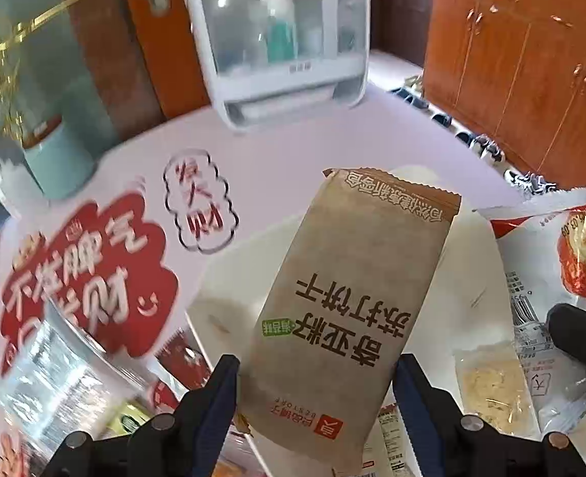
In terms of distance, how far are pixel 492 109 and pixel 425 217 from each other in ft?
6.170

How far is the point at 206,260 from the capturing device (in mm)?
338

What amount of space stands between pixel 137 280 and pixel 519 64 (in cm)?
183.3

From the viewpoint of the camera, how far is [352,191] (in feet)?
0.392

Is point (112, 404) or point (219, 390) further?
point (112, 404)

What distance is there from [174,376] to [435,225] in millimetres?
240

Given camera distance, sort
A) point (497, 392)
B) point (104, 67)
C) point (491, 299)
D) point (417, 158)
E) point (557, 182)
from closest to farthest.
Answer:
point (497, 392) < point (491, 299) < point (417, 158) < point (104, 67) < point (557, 182)

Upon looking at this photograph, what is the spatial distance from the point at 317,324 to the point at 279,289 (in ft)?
0.060

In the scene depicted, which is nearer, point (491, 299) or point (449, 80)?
point (491, 299)

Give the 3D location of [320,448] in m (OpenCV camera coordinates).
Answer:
(0.009, 0.070, 0.088)

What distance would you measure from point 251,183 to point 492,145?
1.632 metres

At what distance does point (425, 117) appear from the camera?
487mm

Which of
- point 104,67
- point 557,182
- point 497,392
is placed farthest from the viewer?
point 557,182

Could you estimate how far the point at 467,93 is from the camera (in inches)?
61.71

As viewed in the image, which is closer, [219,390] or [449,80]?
[219,390]

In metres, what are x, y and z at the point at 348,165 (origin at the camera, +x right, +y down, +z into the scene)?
(0.074, -0.099, 0.414)

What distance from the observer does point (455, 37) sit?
141.7cm

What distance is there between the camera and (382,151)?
0.430 metres

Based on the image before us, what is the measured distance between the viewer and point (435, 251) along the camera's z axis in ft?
0.361

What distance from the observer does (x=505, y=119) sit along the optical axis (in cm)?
139.3

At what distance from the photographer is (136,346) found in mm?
281

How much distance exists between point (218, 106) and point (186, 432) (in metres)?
0.458

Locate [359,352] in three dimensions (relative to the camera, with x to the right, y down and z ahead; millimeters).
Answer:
(22, 38, 99)
